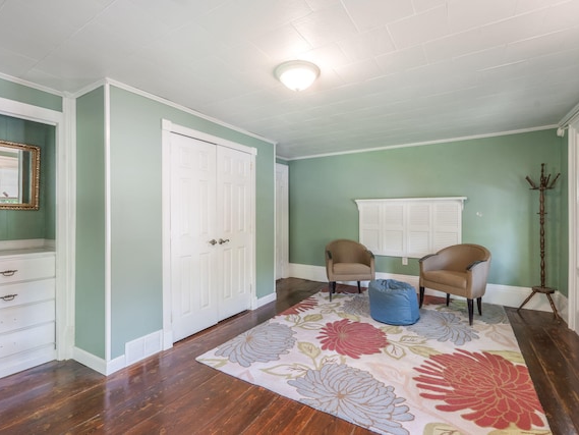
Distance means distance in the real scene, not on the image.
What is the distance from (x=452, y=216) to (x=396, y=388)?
292 centimetres

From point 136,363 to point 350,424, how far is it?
185 cm

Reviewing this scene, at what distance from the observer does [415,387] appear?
211 centimetres

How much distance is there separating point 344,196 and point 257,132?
6.51 feet

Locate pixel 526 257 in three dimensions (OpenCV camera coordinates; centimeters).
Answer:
(314, 53, 385)

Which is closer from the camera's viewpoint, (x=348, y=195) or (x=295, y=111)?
(x=295, y=111)

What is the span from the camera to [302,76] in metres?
2.13

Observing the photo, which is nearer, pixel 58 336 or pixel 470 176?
pixel 58 336

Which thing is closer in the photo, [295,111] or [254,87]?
[254,87]

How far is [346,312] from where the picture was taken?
3.65 meters

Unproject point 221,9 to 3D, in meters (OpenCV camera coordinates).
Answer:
(-0.37, -1.11, 1.55)

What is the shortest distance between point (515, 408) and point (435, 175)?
10.5 feet

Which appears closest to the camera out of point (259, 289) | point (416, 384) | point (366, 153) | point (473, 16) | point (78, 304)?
point (473, 16)

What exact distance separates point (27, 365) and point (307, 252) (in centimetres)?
402

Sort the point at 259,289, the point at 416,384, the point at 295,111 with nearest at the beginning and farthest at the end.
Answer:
the point at 416,384 → the point at 295,111 → the point at 259,289

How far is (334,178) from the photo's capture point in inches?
204

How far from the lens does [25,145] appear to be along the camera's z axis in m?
2.69

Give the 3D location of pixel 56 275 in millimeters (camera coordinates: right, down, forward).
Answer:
(-2053, 511, 2550)

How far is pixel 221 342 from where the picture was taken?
113 inches

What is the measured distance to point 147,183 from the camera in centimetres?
261

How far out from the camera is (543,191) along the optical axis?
368 centimetres

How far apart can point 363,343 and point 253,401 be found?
1257 mm

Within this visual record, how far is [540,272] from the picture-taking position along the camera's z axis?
368 cm
